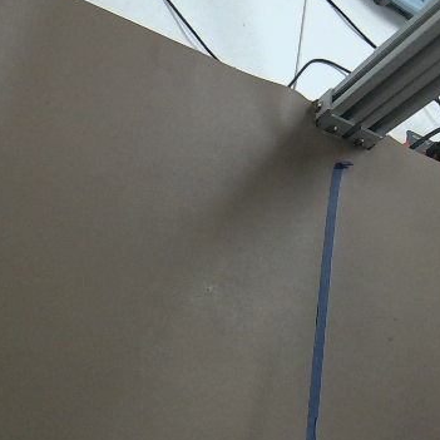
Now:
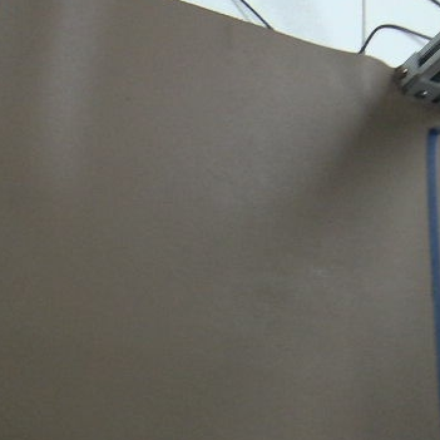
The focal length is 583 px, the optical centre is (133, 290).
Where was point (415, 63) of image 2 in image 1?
[329, 98]
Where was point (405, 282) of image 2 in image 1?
[291, 306]
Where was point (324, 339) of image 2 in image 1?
[204, 352]
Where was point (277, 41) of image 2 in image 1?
[202, 64]
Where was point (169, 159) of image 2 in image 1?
[78, 165]
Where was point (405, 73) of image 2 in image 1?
[319, 107]
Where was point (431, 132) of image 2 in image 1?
[338, 166]
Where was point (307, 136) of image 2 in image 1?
[217, 157]
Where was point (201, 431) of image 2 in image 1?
[71, 430]
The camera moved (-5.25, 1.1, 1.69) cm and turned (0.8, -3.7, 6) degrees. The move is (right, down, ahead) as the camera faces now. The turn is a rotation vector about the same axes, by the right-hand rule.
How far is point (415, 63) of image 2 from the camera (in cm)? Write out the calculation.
In image 1: (329, 98)
Lens distortion: small
Without the rotation = (329, 98) rotated by (-0.8, 3.7, -6) degrees = (349, 81)
Shift in x = 349 - 415 = -66 px
Pixels from centre = 349 - 133 = 216 px
Depth = (focal length * move right - pixels from centre * move ahead) / shift = (583 * (-5.25) - 216 * 1.69) / (-66) = (-3060.75 - 365.04) / (-66) = -3425.79 / (-66) = 51.9 cm
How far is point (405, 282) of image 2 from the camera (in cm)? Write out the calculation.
In image 1: (291, 306)
Lens distortion: small
Without the rotation = (291, 306) rotated by (-0.8, 3.7, -6) degrees = (333, 296)
Shift in x = 333 - 405 = -72 px
Pixels from centre = 333 - 133 = 200 px
Depth = (focal length * move right - pixels from centre * move ahead) / shift = (583 * (-5.25) - 200 * 1.69) / (-72) = (-3060.75 - 338) / (-72) = -3398.75 / (-72) = 47.2 cm
